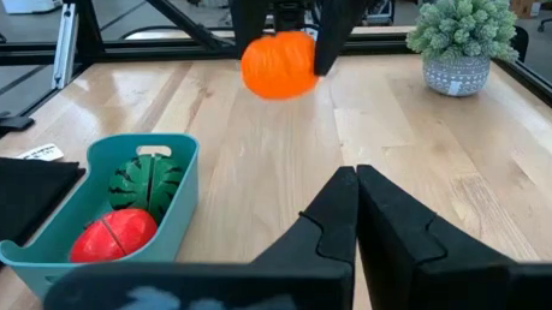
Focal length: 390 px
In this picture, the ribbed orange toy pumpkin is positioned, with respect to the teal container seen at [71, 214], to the right.
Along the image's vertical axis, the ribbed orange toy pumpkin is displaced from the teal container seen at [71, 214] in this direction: up.
